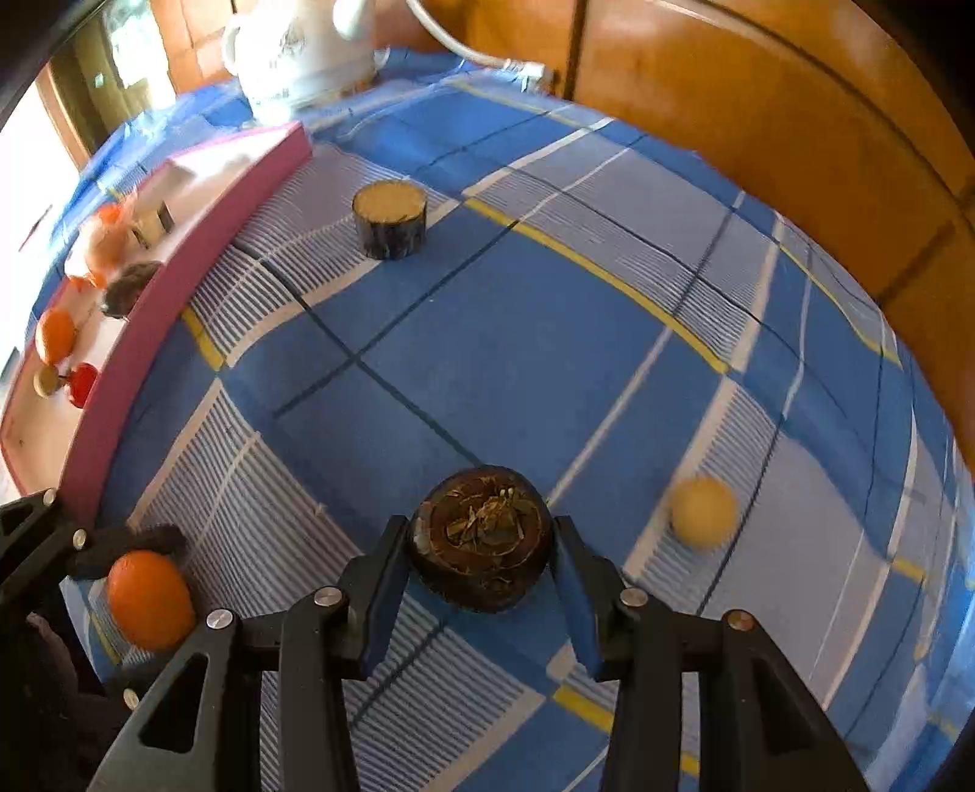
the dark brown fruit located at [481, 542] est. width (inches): 1.6
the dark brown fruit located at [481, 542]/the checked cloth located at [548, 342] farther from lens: checked cloth
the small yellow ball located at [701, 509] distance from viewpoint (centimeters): 11.3
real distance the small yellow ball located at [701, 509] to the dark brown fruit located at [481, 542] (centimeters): 7.9
